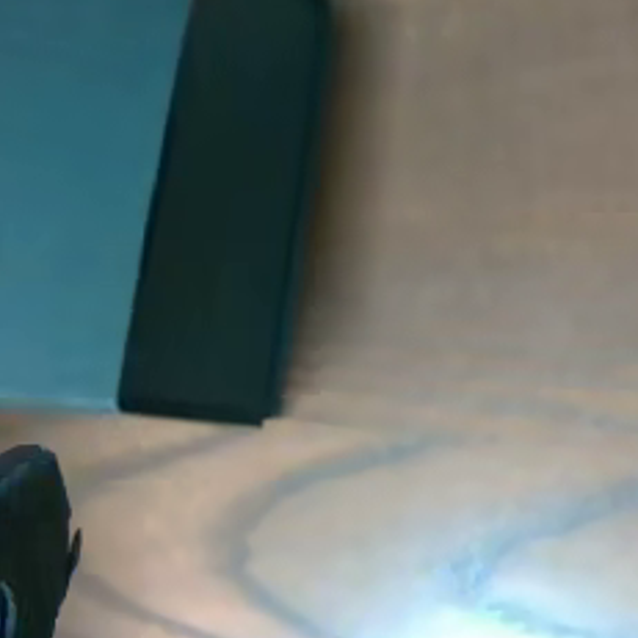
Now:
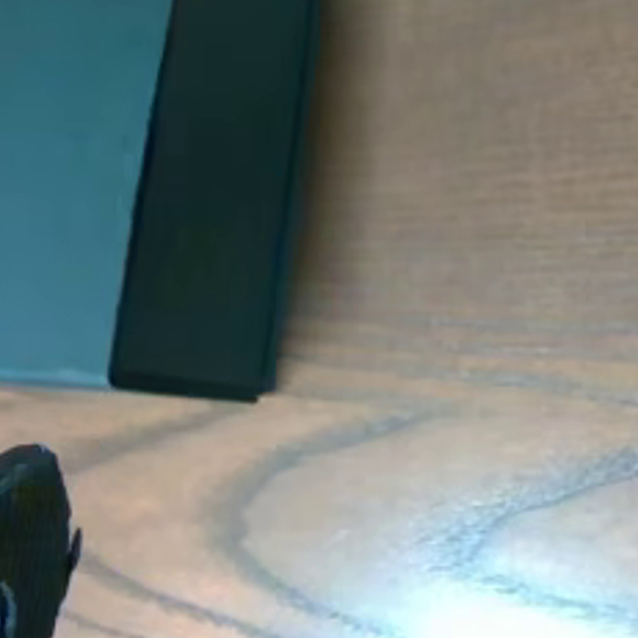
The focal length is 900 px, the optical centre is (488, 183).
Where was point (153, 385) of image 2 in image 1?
[160, 409]
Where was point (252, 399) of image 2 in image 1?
[258, 423]
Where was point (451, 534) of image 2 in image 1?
[456, 562]
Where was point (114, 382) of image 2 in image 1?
[122, 406]
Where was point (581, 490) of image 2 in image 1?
[586, 519]
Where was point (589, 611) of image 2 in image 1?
out of view
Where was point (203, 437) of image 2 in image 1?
[208, 461]
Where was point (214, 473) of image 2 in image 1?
[219, 497]
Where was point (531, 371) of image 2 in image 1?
[537, 399]
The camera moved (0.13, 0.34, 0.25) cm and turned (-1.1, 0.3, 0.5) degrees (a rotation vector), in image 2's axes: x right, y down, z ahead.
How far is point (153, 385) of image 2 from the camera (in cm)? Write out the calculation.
In image 1: (160, 409)
Lens distortion: small
Corrected for the turn = (160, 409) rotated by (1.1, -0.3, -0.5) degrees = (158, 394)
Parallax in y = 394 − 385 = 9 px, too small to triangulate
Depth by eye ≈ 28.6 cm
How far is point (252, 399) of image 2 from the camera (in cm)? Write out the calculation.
In image 1: (258, 423)
Lens distortion: small
Corrected for the turn = (258, 423) rotated by (1.1, -0.3, -0.5) degrees = (256, 407)
Parallax in y = 407 − 399 = 8 px, too small to triangulate
Depth by eye ≈ 33.4 cm
